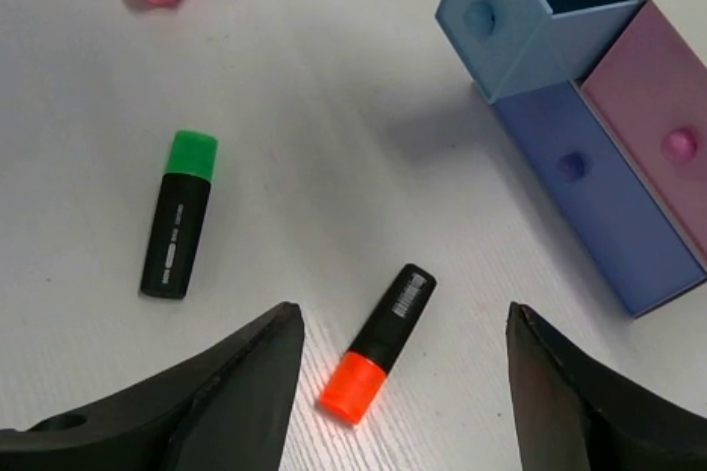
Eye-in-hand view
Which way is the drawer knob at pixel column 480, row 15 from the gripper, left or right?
right
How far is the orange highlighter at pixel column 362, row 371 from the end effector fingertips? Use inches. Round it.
around 7 in
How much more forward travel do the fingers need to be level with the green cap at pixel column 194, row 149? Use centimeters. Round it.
around 19 cm
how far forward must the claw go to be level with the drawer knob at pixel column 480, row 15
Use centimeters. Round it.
around 23 cm
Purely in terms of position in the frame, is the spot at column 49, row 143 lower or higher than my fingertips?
higher
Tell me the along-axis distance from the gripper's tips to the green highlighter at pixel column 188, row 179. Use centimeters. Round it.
around 17 cm
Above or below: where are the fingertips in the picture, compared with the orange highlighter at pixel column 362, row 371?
above
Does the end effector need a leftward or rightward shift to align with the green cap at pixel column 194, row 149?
left
